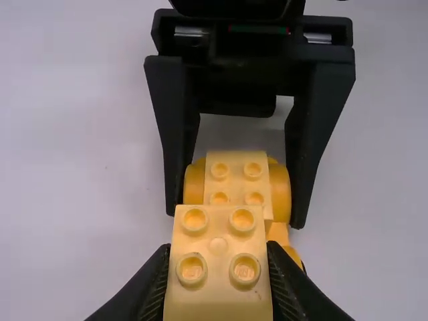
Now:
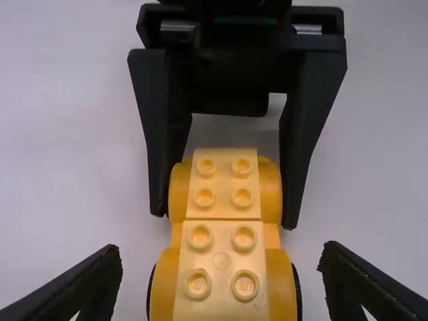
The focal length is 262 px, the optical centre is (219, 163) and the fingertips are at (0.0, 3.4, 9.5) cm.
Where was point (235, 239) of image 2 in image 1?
[233, 222]
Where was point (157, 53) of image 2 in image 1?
[174, 61]
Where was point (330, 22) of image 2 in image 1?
[340, 32]
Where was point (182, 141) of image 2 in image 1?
[191, 142]
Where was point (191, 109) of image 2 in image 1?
[200, 110]
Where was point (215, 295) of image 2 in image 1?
[211, 280]
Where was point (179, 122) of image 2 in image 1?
[191, 124]
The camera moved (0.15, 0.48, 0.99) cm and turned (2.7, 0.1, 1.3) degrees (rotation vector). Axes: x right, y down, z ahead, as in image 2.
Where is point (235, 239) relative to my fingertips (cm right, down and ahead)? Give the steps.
Match in image 1: (233, 222)
Lens distortion: small
Corrected for the turn = (233, 222) rotated by (-2.7, -0.1, -1.3) degrees = (234, 235)
Disparity in y = 235 − 239 = -4 px, too small to triangulate
Estimated depth ≈ 9.8 cm
Right of the camera = (x − centre x) × depth ÷ focal length = (235 − 219) × 9.8 ÷ 262 = 0.6 cm
Down from the camera = (y − centre y) × depth ÷ focal length = (239 − 163) × 9.8 ÷ 262 = 2.8 cm
Offset = (right, down, depth) − fingertips = (0.6, 2.8, 9.8) − (0.0, 3.4, 9.5) = (0.6, -0.6, 0.3) cm
Between the fingers? maybe
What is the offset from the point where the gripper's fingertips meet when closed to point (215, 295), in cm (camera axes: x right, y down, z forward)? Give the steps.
Match in image 1: (211, 280)
Lens distortion: small
Corrected for the turn = (211, 280) rotated by (-2.7, -0.1, -1.3) degrees = (213, 295)
Disparity in x = 213 − 215 = -2 px, too small to triangulate
Estimated depth ≈ 8.9 cm
Right of the camera = (x − centre x) × depth ÷ focal length = (215 − 219) × 8.9 ÷ 262 = -0.1 cm
Down from the camera = (y − centre y) × depth ÷ focal length = (295 − 163) × 8.9 ÷ 262 = 4.5 cm
Offset = (right, down, depth) − fingertips = (-0.1, 4.5, 8.9) − (0.0, 3.4, 9.5) = (-0.1, 1.1, -0.6) cm
Between the fingers? yes
